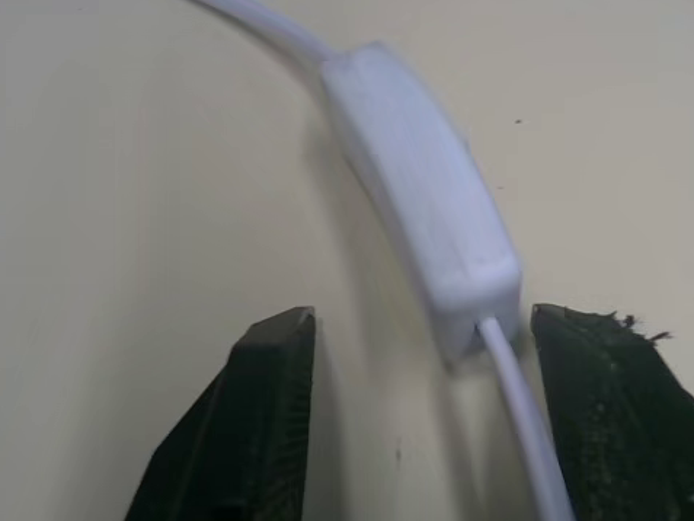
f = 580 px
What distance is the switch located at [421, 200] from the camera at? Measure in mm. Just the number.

94

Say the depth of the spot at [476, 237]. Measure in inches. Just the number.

3.4

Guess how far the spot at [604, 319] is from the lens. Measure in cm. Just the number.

8.4

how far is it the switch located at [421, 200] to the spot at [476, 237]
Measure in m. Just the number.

0.013

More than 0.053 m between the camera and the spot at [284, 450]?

yep

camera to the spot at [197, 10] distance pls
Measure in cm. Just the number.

15.4

